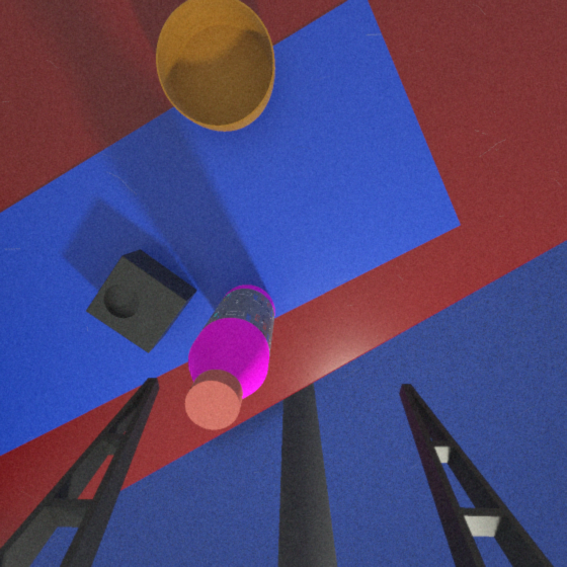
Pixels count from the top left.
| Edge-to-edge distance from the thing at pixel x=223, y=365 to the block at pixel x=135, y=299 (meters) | 0.026 |
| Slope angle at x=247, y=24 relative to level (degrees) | 83 |
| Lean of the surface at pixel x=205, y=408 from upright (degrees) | 90 |
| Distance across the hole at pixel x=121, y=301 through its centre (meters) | 0.032 |
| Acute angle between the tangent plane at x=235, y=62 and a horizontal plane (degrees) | 0 |
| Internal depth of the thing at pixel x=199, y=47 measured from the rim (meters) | 0.036 |
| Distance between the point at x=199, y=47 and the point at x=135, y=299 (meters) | 0.223 |
